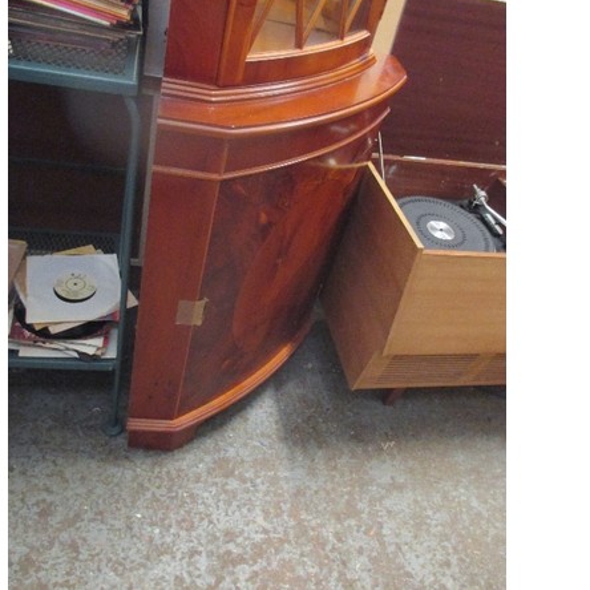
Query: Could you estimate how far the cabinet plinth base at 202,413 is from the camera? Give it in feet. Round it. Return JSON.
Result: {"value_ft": 5}
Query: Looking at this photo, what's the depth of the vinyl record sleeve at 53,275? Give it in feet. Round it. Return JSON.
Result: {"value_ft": 5}
